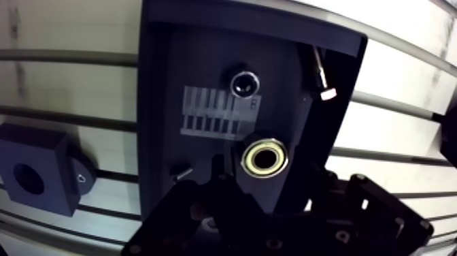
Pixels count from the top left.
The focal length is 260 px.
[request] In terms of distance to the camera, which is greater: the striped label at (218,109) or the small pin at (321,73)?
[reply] the striped label
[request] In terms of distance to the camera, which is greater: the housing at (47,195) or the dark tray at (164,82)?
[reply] the housing
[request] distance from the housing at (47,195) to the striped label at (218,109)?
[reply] 16.5 centimeters
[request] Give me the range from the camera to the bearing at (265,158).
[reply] 18.1 centimeters
